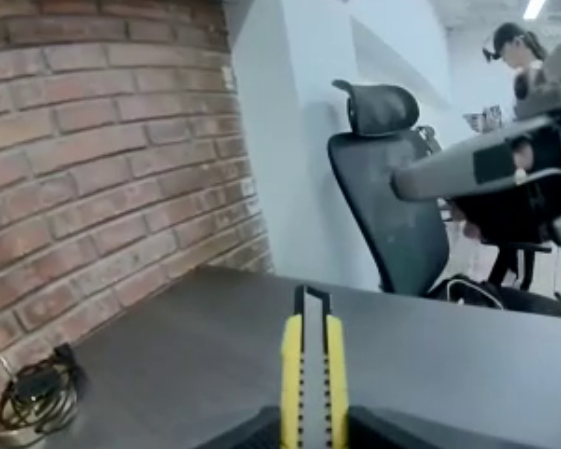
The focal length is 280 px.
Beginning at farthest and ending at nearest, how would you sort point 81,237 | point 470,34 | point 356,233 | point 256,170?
point 470,34 > point 356,233 > point 256,170 > point 81,237

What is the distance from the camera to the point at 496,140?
13.3 cm

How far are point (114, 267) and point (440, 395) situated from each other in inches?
23.01

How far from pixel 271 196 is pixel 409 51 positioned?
1.68 meters

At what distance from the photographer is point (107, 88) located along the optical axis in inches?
20.04

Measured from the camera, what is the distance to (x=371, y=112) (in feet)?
2.29

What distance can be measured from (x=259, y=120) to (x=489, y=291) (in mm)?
869

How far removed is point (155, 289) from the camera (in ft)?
1.94

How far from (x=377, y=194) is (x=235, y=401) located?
0.60 meters

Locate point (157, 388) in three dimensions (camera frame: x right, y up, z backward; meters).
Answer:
(-0.162, -0.202, -0.309)

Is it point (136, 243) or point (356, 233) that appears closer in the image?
point (136, 243)

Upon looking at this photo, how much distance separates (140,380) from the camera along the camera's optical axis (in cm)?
32.7

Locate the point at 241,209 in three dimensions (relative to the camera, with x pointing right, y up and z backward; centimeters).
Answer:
(-11.1, 4.3, -80.8)

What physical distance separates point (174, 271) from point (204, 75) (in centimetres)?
49.0

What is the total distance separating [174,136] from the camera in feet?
2.09

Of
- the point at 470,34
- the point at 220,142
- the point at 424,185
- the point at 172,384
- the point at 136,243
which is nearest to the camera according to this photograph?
the point at 424,185

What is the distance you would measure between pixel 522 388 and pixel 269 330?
1.074 feet

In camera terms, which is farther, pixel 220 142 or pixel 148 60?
pixel 220 142

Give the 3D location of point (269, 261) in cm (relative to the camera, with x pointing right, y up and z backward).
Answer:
(-3.7, -11.9, -90.3)

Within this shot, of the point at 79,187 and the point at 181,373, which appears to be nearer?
the point at 181,373

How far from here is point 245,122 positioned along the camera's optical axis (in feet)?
2.62

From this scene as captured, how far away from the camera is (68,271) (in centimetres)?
45.2

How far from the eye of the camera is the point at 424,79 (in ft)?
7.11
